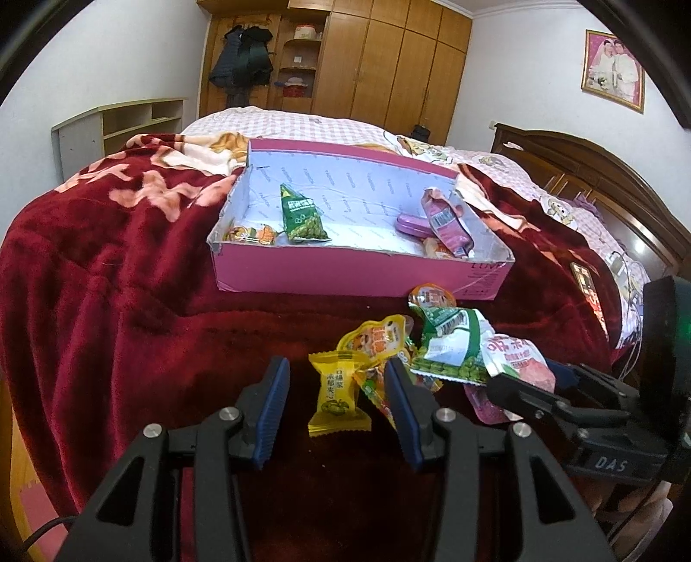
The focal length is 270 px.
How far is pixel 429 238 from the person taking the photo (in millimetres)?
279

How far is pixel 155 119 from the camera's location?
122.8cm

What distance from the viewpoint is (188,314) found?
0.17 metres

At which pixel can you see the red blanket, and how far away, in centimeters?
(107, 302), 15.9 centimeters

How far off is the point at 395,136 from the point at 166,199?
36.95 inches

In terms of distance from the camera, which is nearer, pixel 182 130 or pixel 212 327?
pixel 212 327

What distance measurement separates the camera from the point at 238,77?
6.945ft

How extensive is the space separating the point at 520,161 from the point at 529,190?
95.9 centimetres

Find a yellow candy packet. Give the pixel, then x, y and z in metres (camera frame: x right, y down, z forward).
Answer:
(338, 396), at (0.002, 0.050, 0.126)

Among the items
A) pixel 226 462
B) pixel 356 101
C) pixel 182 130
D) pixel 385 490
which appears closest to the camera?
pixel 226 462

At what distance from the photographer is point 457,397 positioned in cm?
15.3

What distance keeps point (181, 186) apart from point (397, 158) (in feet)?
1.00

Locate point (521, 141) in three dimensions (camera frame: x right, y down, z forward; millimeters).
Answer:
(1487, -1221, 1437)

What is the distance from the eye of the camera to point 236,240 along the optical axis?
208 mm

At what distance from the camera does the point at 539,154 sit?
1.29 meters

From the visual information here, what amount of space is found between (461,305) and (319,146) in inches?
9.09

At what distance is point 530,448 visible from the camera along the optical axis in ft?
0.17

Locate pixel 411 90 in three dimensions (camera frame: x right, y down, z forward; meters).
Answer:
(0.854, -2.250, 2.173)
